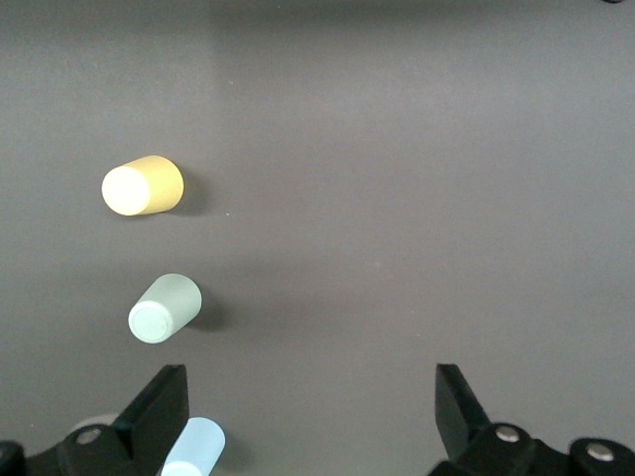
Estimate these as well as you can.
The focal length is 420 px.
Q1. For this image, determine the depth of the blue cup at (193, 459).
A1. about 58.0 centimetres

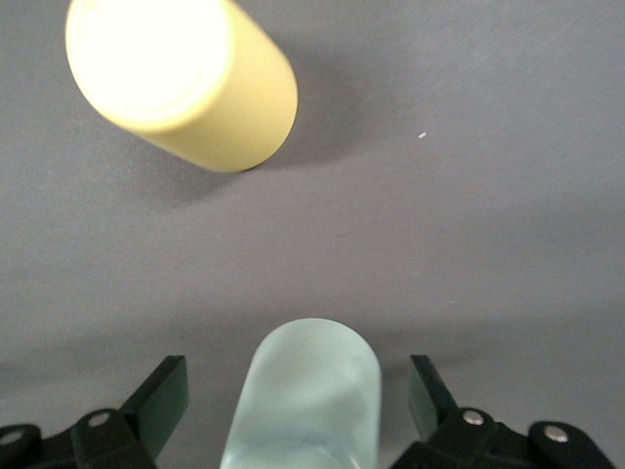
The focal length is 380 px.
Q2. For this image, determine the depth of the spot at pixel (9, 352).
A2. about 22.7 centimetres

